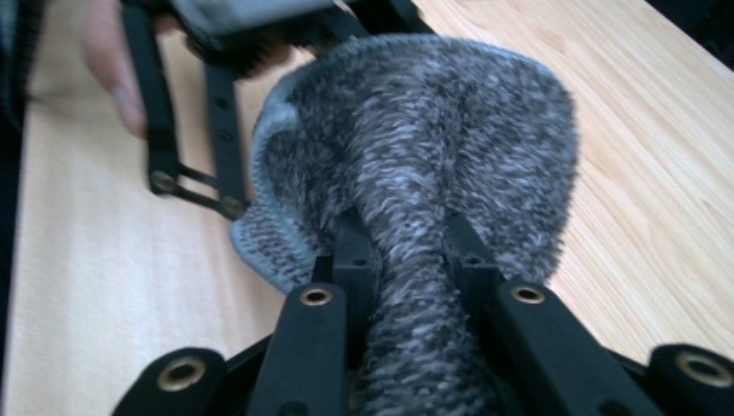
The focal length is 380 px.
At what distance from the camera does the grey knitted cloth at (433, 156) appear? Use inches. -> 3.8 in.
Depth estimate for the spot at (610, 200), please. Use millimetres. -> 258 mm.
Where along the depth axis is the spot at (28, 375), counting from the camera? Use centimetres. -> 15.4 cm.
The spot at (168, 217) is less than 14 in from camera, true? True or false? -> True.
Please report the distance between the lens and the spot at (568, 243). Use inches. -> 9.1 in.
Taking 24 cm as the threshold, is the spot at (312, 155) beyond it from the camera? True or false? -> False.
